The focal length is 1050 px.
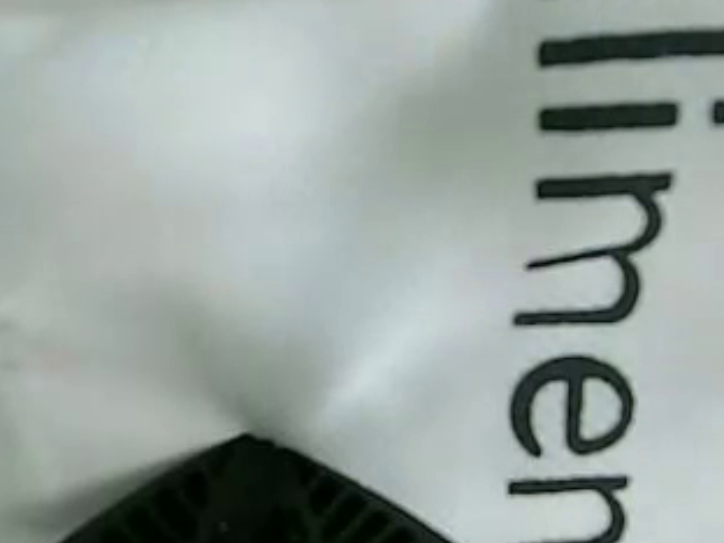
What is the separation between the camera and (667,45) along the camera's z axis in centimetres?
13.7

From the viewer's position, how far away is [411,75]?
0.13 metres

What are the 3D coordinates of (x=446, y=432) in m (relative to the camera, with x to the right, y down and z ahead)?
(0.011, 0.021, 0.139)

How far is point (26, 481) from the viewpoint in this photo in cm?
13.2

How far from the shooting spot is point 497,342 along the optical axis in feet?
0.45

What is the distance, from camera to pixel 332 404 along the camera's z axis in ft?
0.44

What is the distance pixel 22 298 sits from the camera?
12.9 cm

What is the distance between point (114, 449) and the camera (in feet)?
0.42

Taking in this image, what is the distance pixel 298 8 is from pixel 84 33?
2.6 centimetres

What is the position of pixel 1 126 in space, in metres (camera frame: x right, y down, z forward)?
(-0.043, -0.017, 0.125)

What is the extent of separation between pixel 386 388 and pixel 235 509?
0.03m

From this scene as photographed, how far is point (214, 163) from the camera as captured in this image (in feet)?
0.42

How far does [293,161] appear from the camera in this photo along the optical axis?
4.98 inches

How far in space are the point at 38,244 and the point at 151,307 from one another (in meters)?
0.02

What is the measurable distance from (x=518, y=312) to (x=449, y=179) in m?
0.02

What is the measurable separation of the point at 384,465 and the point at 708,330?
4.6cm

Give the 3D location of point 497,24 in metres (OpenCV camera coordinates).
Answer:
(0.017, -0.031, 0.133)

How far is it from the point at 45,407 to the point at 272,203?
0.128 ft
